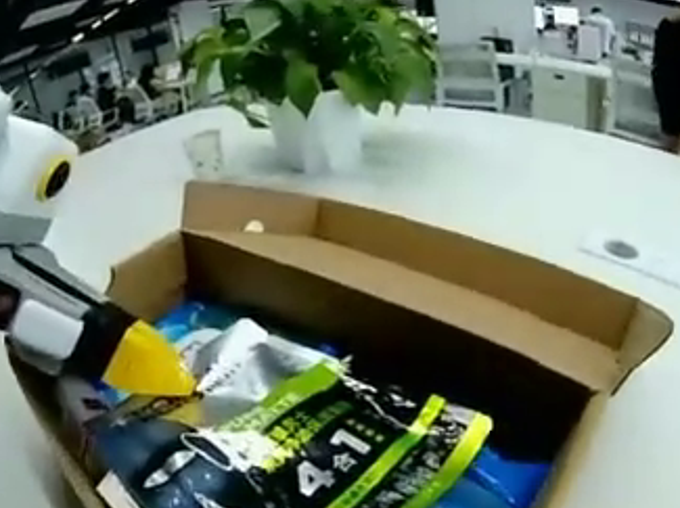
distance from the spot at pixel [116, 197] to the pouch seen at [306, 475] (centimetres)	77.5
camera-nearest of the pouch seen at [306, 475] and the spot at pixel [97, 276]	pouch seen at [306, 475]
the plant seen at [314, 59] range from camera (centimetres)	55.6
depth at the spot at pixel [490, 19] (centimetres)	457.7
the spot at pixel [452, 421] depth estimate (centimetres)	15.6
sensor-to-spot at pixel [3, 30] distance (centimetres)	393.2
